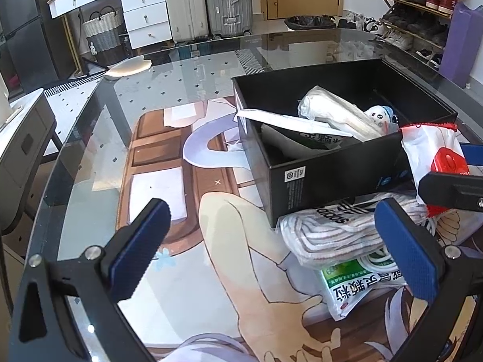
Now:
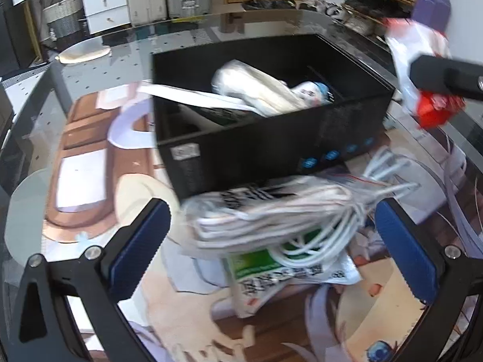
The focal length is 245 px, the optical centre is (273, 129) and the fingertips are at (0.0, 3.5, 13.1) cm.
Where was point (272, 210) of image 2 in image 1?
[370, 222]
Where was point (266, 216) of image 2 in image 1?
[366, 228]
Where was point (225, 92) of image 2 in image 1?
[313, 117]
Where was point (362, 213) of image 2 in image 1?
[434, 223]
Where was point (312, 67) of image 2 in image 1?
[377, 91]
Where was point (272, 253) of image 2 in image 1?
[361, 261]
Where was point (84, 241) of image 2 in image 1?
[166, 257]
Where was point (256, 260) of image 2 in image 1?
[347, 269]
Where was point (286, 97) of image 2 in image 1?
[367, 122]
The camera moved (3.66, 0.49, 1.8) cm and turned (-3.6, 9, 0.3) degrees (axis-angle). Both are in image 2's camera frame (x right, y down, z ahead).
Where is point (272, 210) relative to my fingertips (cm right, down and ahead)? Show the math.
Same point in image 1: (370, 222)
Lens distortion: too large to triangulate
Estimated depth ≈ 11.6 cm
Right of the camera ≈ 0.0 cm
Down from the camera ≈ 4.0 cm
From the fingertips = (right, down, depth) − fingertips = (0.0, 4.0, 11.6) − (0.0, 3.5, 13.1) = (0.0, 0.5, -1.5) cm
If I closed now, would that point be between the fingertips? yes
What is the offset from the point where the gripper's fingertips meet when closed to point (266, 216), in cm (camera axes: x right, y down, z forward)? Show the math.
Same point in image 1: (366, 228)
Lens distortion: too large to triangulate
Estimated depth ≈ 11.5 cm
Right of the camera ≈ -0.3 cm
Down from the camera ≈ 4.3 cm
From the fingertips = (right, down, depth) − fingertips = (-0.3, 4.3, 11.5) − (0.0, 3.5, 13.1) = (-0.3, 0.8, -1.6) cm
If I closed now, would that point be between the fingertips? yes
